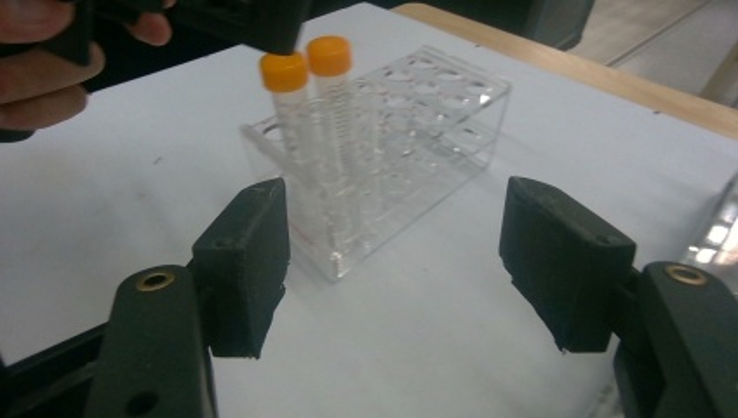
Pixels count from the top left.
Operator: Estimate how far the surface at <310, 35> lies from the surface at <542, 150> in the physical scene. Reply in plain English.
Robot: The distance separating the surface at <542, 150> and the surface at <310, 35> is roughly 31.6 cm.
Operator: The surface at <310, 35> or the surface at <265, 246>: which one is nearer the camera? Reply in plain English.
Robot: Of the surface at <310, 35> and the surface at <265, 246>, the camera is closer to the surface at <265, 246>.
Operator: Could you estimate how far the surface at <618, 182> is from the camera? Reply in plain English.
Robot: By my estimate, the surface at <618, 182> is 28.4 cm from the camera.
